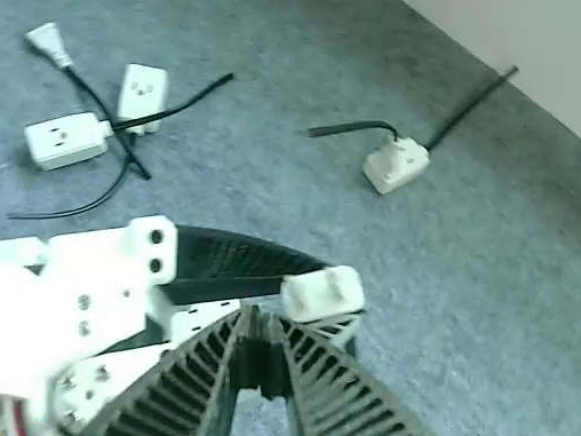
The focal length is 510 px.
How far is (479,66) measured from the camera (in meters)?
0.509

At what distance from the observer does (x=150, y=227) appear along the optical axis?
168mm

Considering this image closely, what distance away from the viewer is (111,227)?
0.376 m

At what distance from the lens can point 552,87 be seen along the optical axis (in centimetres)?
48.1

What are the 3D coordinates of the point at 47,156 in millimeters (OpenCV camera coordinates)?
(-172, -44, 372)

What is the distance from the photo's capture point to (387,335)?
14.52 inches

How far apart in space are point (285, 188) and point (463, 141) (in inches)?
6.84

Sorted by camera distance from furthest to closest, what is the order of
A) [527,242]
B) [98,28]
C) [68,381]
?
[98,28] → [527,242] → [68,381]

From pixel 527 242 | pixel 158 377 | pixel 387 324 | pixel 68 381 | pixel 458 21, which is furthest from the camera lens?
pixel 458 21

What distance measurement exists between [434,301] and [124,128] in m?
0.269

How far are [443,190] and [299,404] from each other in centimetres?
37.0

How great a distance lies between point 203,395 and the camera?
0.308 ft

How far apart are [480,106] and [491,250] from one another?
0.488ft

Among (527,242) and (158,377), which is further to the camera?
(527,242)

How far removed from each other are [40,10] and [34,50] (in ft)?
0.150

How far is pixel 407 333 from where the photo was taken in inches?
14.65

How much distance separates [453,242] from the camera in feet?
1.356

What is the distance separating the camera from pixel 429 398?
35.3 cm

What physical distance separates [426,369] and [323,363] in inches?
11.25

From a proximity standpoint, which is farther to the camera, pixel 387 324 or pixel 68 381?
pixel 387 324

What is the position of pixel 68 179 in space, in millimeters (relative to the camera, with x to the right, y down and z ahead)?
(-165, -29, 389)

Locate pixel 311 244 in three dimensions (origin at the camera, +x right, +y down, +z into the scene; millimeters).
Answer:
(16, 20, 393)

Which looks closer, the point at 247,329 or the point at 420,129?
the point at 247,329
